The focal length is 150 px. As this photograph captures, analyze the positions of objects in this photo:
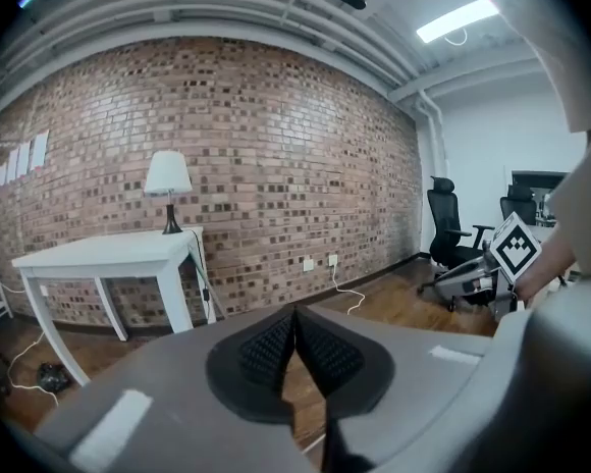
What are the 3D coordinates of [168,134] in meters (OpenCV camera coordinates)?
(-0.790, -0.631, 0.671)

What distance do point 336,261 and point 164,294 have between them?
1288 mm

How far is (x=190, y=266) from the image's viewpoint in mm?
864

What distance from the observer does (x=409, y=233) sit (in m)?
1.98

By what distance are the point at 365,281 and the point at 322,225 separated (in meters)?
0.90

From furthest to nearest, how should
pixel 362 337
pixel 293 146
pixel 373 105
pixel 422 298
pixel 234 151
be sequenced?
pixel 373 105 → pixel 422 298 → pixel 293 146 → pixel 234 151 → pixel 362 337

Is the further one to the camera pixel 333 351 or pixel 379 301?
pixel 379 301

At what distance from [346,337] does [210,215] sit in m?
1.00

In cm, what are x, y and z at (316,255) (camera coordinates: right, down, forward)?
(17.4, 15.8, 127.1)

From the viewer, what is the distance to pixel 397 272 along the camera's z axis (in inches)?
70.77

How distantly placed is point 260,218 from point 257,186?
223mm

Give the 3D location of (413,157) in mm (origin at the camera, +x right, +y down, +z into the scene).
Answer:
(1819, -1198, 1857)

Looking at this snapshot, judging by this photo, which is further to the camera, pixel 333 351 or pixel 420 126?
pixel 420 126

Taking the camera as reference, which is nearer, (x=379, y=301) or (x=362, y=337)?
(x=362, y=337)

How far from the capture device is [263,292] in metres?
1.11

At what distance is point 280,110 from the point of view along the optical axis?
0.95 meters

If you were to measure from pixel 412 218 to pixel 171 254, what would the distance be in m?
2.65

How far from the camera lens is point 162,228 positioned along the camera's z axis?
759 millimetres

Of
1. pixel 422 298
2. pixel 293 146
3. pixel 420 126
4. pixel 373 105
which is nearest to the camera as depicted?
pixel 293 146

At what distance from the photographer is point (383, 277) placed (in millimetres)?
1707

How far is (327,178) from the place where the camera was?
1.21 meters

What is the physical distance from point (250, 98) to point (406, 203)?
2.18 metres

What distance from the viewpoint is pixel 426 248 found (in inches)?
84.37
